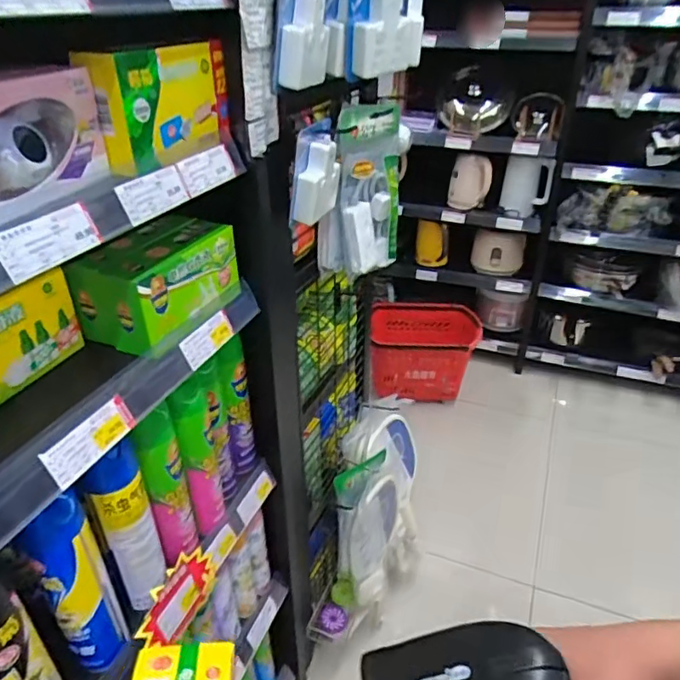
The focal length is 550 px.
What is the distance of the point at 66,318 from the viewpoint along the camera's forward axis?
61.8cm

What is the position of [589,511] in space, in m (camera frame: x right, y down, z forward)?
(1.029, 0.707, 2.261)

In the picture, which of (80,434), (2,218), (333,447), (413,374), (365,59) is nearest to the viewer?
(2,218)

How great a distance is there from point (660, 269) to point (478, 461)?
1022 mm

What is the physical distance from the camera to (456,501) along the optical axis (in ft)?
7.248

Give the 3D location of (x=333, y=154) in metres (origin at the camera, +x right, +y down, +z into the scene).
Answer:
(-0.009, -0.262, 0.774)

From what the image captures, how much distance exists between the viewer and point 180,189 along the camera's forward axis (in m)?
0.580

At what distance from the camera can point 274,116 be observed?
71.3cm

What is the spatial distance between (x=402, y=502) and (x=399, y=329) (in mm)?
964

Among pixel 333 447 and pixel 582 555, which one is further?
pixel 582 555

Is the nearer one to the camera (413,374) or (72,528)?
(72,528)

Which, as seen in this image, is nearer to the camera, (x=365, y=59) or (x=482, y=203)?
(x=365, y=59)

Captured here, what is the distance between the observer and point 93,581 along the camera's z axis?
2.017ft

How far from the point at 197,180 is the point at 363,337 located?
72.6 centimetres

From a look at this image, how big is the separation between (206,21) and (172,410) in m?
0.450

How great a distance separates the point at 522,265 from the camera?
2281 mm

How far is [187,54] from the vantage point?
0.575 m

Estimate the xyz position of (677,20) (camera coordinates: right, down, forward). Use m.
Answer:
(1.191, -1.126, 1.933)

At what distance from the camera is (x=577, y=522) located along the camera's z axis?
7.404ft

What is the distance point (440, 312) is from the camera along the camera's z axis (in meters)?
2.310

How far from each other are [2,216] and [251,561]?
783mm

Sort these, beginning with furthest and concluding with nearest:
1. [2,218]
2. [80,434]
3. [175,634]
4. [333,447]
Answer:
[333,447] → [175,634] → [80,434] → [2,218]

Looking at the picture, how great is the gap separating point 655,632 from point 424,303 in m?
2.063
